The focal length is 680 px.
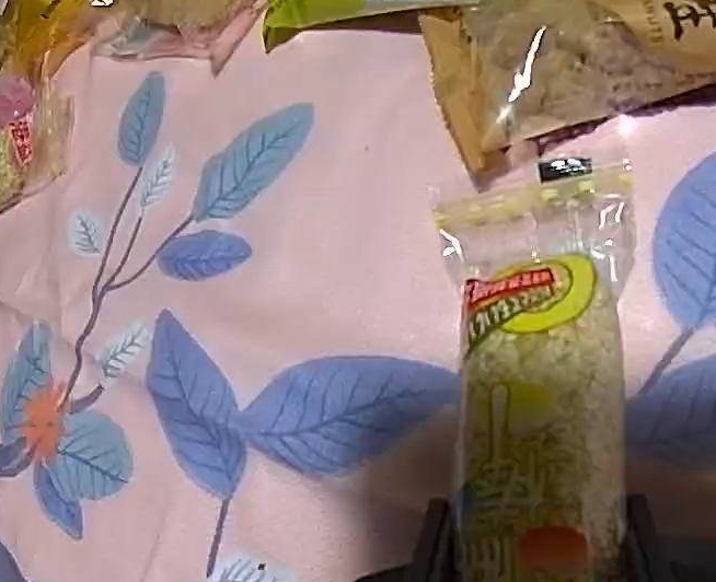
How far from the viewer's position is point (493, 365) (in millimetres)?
111

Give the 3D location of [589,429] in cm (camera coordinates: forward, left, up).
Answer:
(9.9, -3.6, -2.2)

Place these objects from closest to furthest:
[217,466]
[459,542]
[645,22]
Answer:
[459,542]
[645,22]
[217,466]

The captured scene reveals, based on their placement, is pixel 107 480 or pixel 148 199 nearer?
pixel 107 480

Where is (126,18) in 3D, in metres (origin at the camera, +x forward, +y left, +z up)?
(0.274, 0.110, 0.121)

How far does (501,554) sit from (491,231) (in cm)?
6.8

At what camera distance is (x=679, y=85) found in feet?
0.45

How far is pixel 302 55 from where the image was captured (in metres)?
0.21

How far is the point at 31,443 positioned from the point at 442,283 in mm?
144

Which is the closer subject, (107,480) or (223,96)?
(107,480)

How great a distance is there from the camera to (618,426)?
10.3 centimetres

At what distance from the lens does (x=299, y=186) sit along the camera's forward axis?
18.5 cm

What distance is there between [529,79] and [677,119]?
0.124ft

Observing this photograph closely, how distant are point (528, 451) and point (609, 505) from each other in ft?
0.05

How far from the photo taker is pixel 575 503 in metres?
0.09

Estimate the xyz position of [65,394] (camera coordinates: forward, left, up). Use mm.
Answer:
(197, 94, -29)

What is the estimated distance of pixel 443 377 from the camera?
144 mm

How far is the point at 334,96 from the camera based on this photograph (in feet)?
0.64

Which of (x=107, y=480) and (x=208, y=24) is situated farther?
(x=208, y=24)

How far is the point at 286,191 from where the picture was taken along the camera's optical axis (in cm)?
18.6

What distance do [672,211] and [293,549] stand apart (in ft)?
0.37

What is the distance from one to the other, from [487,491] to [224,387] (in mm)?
88

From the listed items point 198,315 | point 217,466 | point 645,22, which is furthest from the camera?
point 198,315
